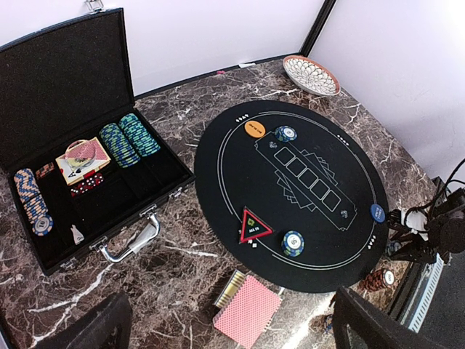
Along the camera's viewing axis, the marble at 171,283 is 13.7 inches out.
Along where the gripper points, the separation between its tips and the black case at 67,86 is 12.5 inches.
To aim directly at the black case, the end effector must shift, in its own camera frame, up.
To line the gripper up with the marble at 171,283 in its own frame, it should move 3.4 inches to the left and 8.0 inches down.
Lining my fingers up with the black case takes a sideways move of 10.9 inches to the left.
